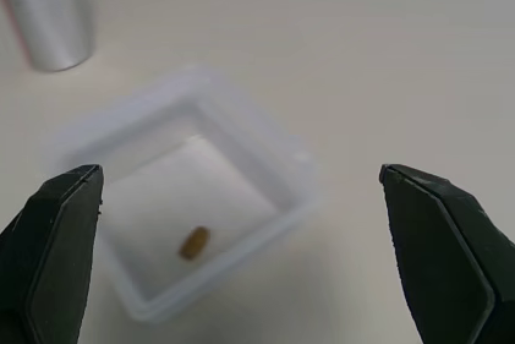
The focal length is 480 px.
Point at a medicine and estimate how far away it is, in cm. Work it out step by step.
Location: (195, 244)
Endpoints: (185, 258), (205, 228)
Apparent size = √((205 - 185)² + (258 - 228)²) = 36 px
True size ≈ 1.9 cm
Depth = focal length × true size / apparent size = 480 × 1.9 / 36 = 25.3 cm
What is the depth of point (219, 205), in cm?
26.5
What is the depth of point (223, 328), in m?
0.21
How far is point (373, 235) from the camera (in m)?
0.23
